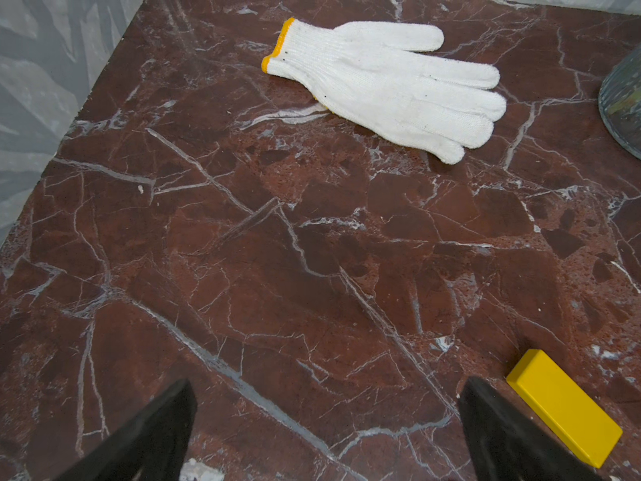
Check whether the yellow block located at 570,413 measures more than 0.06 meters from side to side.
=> no
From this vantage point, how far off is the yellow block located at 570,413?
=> 17.0 centimeters
